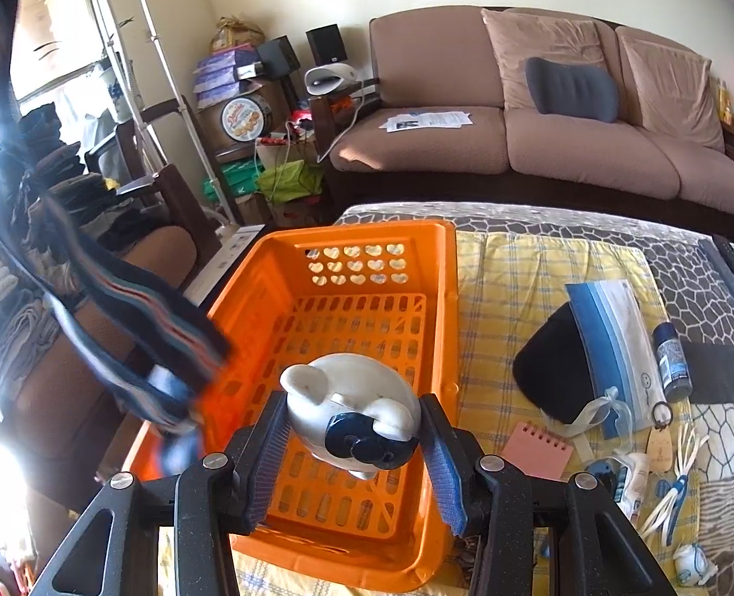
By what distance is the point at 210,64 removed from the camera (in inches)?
50.90

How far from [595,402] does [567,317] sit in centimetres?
10.3

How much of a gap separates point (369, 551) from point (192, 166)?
6.108 ft

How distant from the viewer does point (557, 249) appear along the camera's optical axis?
423mm

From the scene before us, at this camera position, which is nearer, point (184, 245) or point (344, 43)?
point (184, 245)

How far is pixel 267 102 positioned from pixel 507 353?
1.64 meters

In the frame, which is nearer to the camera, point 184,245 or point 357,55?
point 184,245

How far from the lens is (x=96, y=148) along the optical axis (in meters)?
0.85

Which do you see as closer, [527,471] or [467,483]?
[467,483]

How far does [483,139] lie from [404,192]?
0.34 m

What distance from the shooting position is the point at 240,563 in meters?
0.17

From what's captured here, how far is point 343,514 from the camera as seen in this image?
0.712 ft

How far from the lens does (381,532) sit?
0.20m

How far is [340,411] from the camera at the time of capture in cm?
10.3

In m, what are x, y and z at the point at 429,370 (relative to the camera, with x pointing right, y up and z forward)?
(0.061, -0.070, 0.311)

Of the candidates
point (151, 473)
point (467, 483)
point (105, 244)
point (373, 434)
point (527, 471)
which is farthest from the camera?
point (105, 244)

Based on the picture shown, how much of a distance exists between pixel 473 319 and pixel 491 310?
2.7 cm

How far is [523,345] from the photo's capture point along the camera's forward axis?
326 mm

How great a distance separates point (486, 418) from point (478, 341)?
0.300 feet

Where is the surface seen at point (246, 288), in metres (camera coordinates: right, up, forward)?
(-0.135, 0.011, 0.351)

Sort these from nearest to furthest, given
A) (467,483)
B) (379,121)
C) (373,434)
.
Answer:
(467,483) → (373,434) → (379,121)

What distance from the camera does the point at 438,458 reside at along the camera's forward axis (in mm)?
86

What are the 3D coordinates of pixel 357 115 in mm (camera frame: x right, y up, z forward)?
(-30, 725, 1160)
